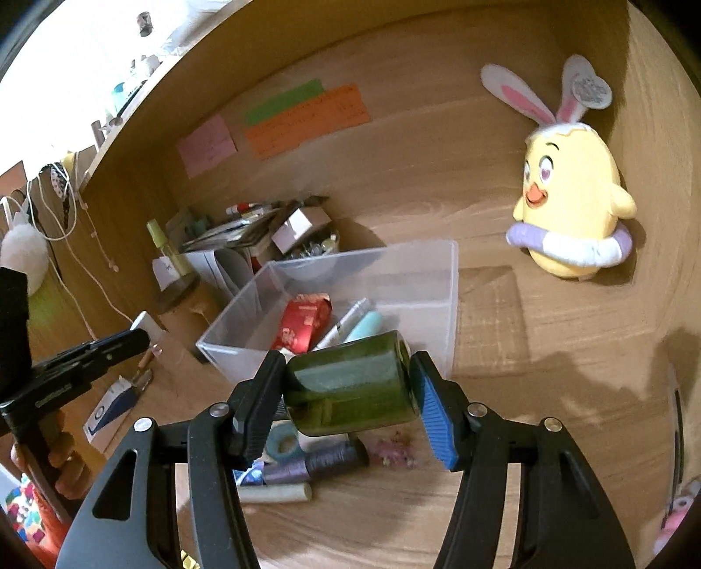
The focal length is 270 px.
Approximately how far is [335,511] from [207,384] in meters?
0.252

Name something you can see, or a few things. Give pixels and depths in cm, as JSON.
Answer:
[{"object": "desk", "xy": [547, 350], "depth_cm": 19.6}, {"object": "red packet", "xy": [304, 326], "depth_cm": 32.2}, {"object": "dark green bottle", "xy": [350, 385], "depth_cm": 9.9}, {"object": "pale teal tube", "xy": [366, 326], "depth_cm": 28.6}, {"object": "yellow chick toy", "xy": [569, 210], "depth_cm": 18.4}]

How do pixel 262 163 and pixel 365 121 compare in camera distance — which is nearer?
pixel 365 121

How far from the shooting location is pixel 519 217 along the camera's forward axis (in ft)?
1.049

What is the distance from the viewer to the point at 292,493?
16.2cm

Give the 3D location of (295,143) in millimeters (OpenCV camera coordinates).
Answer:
(-80, -233, 379)

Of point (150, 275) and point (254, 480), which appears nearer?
point (254, 480)

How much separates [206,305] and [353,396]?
0.922 ft

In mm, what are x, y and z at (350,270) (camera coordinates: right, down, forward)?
(6, -25, 329)

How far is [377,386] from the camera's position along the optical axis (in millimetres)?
96

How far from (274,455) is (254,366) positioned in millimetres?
87

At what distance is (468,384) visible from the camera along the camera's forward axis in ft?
0.682

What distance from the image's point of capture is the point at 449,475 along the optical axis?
15.1 cm

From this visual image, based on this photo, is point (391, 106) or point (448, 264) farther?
point (391, 106)

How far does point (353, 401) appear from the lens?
9.9 cm

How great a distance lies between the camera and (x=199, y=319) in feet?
1.079

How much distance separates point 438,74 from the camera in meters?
0.256

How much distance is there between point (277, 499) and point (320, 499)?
35 mm
